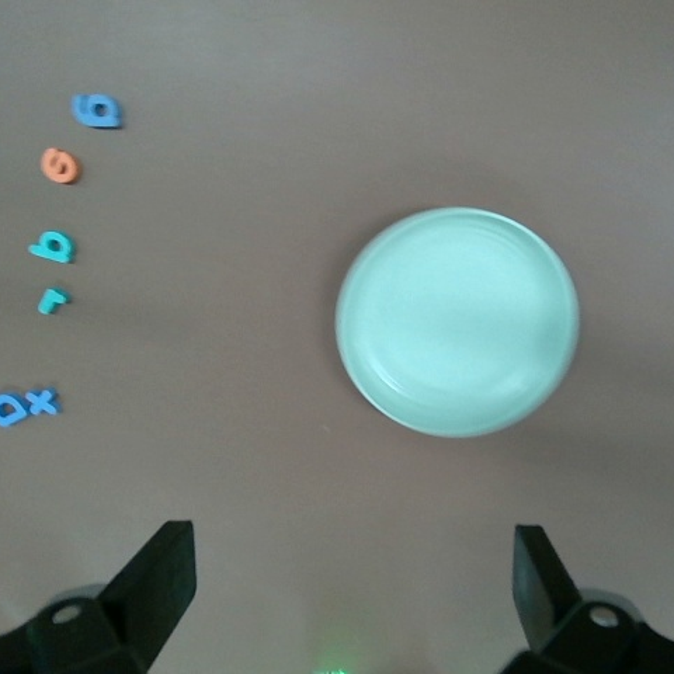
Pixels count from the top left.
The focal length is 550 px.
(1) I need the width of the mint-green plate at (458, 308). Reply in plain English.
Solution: The mint-green plate at (458, 308) measures 20.1 centimetres across.
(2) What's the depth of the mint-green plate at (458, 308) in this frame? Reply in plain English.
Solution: The depth of the mint-green plate at (458, 308) is 47.1 centimetres.
